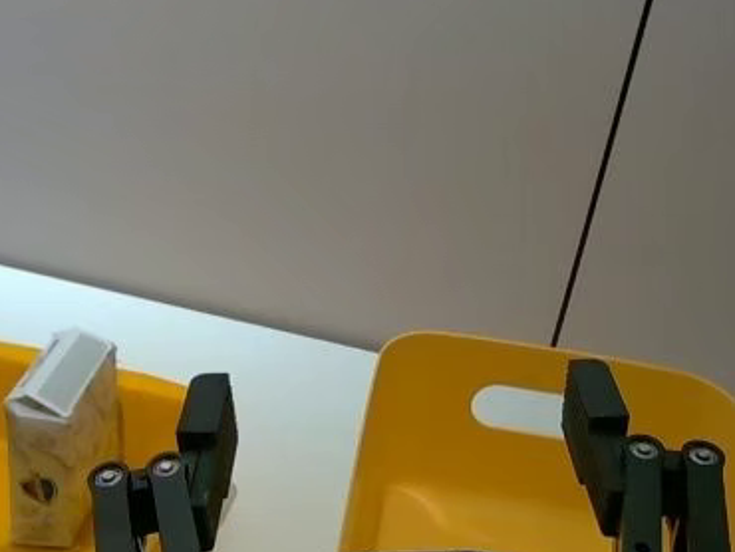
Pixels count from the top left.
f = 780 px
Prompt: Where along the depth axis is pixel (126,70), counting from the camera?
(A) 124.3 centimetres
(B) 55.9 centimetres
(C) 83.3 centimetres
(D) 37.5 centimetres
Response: (B) 55.9 centimetres

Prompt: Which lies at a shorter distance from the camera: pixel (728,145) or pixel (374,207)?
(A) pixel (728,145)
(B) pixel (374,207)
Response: (A) pixel (728,145)

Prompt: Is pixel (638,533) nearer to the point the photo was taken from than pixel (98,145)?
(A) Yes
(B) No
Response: (A) Yes

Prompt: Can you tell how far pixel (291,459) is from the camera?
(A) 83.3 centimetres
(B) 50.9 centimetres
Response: (B) 50.9 centimetres

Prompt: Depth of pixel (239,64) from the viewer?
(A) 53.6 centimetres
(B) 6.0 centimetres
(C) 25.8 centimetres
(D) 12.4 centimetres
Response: (A) 53.6 centimetres

